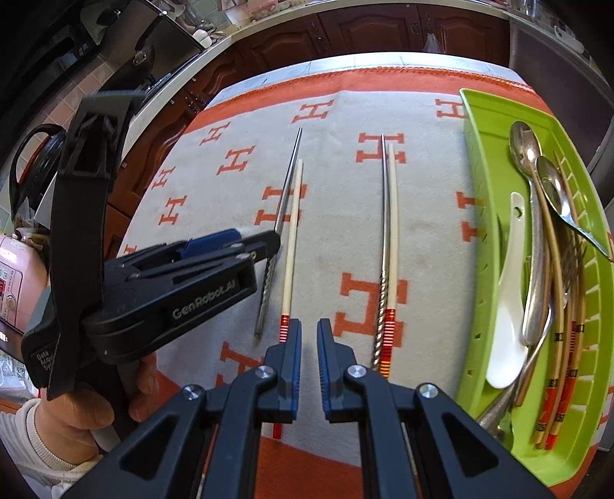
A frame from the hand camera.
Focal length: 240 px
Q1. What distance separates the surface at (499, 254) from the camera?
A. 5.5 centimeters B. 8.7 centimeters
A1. B.

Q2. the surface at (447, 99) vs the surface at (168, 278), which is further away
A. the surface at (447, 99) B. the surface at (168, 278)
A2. A.

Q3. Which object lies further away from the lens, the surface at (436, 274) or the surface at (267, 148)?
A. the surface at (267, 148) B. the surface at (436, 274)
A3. A.

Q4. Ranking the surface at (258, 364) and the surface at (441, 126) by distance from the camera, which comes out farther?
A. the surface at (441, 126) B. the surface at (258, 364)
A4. A.

